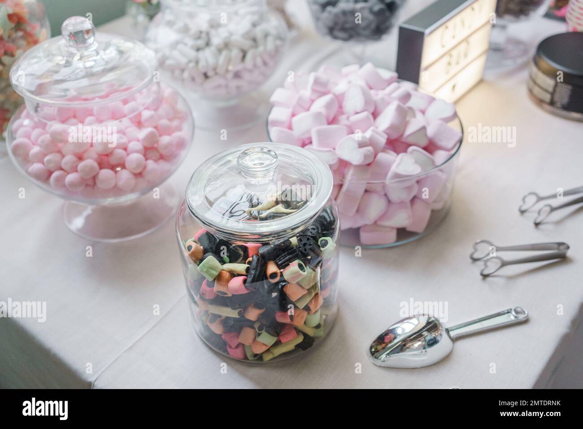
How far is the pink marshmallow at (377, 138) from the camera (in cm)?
81.4
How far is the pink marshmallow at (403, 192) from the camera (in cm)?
82.1
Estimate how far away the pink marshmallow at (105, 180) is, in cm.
80.5
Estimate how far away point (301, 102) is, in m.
0.901
